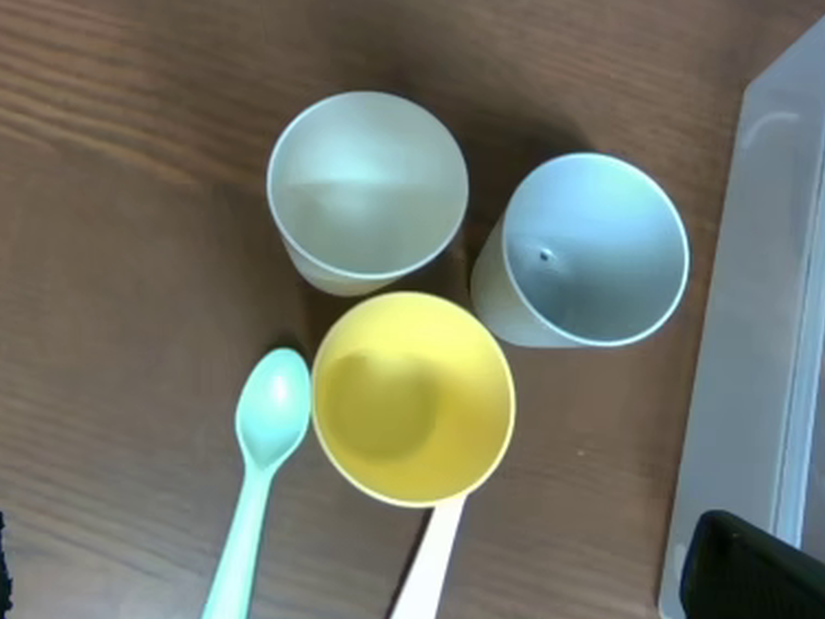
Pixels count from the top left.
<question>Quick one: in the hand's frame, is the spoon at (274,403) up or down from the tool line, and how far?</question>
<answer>down: 0.115 meters</answer>
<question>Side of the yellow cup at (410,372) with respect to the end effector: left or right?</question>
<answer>right</answer>
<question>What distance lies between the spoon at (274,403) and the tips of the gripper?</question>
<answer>approximately 0.234 meters</answer>
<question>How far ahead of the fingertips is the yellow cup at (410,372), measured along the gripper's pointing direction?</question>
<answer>approximately 0.215 meters</answer>
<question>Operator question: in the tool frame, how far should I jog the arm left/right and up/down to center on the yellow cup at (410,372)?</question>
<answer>right: 0.036 meters and down: 0.107 meters</answer>
